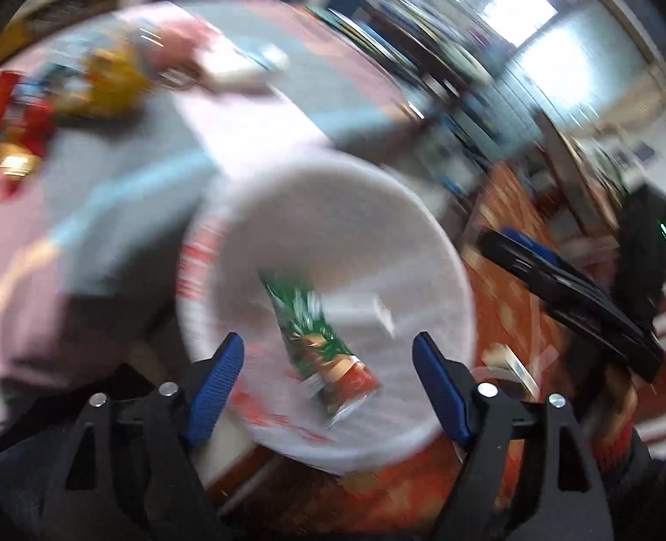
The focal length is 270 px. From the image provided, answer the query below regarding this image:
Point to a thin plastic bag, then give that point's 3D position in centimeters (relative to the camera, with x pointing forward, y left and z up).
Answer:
(442, 266), at (29.5, -12.8, 0.5)

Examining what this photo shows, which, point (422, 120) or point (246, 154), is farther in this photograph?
point (422, 120)

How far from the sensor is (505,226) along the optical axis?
0.685m

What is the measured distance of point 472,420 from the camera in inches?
2.49

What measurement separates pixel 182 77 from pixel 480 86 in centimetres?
96.0

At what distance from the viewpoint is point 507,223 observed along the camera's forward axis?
70.6 centimetres

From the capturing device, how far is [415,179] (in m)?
1.219

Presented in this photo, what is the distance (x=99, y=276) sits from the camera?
122 millimetres

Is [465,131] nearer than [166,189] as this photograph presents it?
No

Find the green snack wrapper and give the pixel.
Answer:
(320, 335)

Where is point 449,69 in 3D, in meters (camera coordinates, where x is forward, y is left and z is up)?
(0.678, -0.421, 0.714)

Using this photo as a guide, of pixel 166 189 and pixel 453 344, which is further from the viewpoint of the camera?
pixel 453 344

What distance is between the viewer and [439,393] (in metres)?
0.083

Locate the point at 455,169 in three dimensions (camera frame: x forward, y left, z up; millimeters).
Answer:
(1562, -830, 676)

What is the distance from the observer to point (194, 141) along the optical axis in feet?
0.619

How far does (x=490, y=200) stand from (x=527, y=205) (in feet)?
1.544

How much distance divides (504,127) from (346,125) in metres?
2.104

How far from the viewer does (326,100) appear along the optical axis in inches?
11.84

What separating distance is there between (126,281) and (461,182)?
5.835 feet
